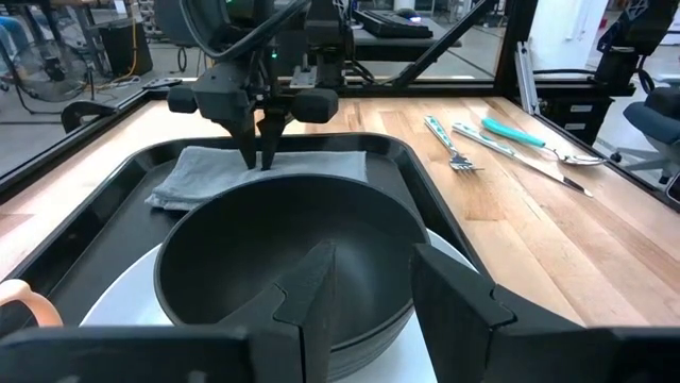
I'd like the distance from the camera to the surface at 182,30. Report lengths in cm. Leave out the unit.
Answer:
28.2
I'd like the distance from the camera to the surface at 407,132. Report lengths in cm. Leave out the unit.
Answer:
55.2
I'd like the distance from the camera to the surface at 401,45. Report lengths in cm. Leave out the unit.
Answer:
91.9
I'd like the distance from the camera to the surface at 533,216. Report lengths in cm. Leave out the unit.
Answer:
35.9
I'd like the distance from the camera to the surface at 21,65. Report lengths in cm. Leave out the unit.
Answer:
305.1
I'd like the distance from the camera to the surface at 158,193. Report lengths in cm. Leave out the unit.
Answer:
38.2
